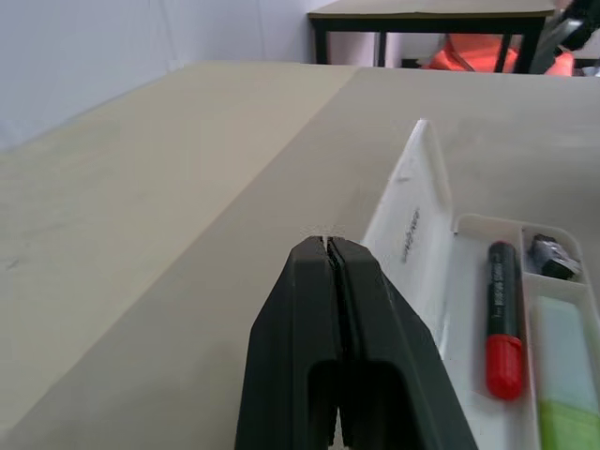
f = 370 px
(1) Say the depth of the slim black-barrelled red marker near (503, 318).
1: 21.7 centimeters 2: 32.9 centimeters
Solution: 1
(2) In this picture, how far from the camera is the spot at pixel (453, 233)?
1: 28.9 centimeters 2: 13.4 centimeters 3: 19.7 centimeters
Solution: 1
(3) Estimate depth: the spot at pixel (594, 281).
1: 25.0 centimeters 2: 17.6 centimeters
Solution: 1
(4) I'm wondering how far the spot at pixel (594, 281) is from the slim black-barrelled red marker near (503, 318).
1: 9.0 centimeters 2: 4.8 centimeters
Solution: 1
